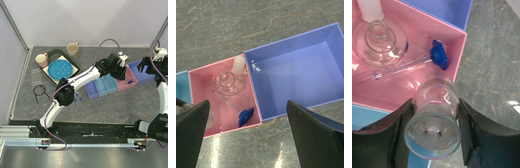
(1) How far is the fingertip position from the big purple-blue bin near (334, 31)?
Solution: 29.8 centimetres.
